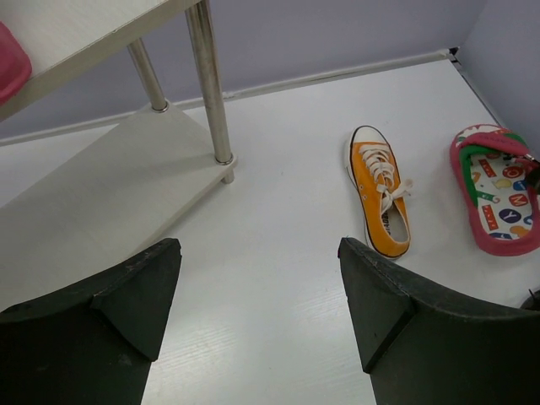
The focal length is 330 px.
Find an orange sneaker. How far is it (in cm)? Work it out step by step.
Position in the image: (369, 160)
Edge pixels: (360, 197), (411, 183)
Size in the image = √((411 − 360)² + (197 − 183)²) = 53 px
Real size ≈ 8.4 cm
Distance = focal length × real size ÷ size in the image = 330 × 8.4 ÷ 53 = 52.3 cm
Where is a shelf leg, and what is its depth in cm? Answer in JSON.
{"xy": [197, 14], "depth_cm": 30.1}
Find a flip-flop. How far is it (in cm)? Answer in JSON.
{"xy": [488, 153], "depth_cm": 51.7}
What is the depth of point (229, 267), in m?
0.516
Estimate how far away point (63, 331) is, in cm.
6.7
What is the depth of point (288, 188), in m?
0.580
